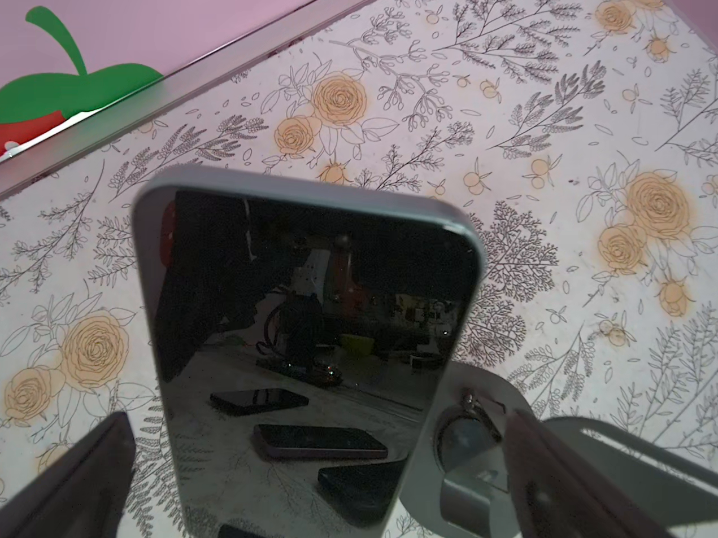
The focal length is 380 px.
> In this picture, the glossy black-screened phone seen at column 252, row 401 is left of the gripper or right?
Left
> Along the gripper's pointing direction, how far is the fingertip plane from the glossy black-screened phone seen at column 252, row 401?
0.7cm
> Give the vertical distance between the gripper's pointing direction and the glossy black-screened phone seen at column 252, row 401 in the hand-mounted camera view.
0.3cm up
